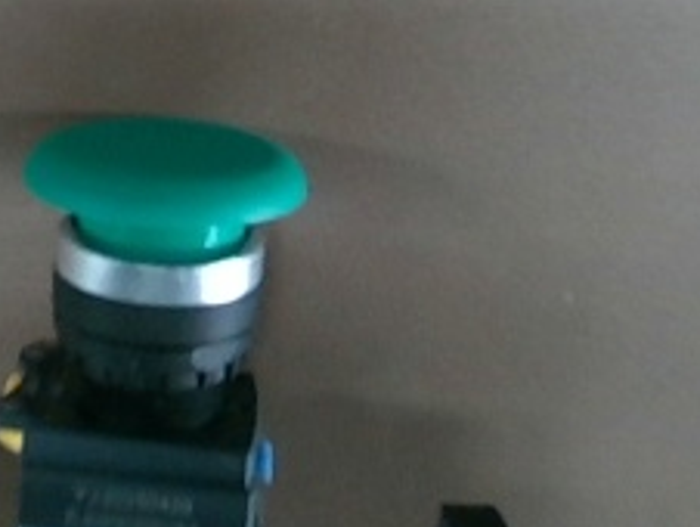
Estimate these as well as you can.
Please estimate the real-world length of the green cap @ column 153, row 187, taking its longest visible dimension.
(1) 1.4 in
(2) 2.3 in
1
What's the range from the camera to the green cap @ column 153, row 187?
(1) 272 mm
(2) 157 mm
2
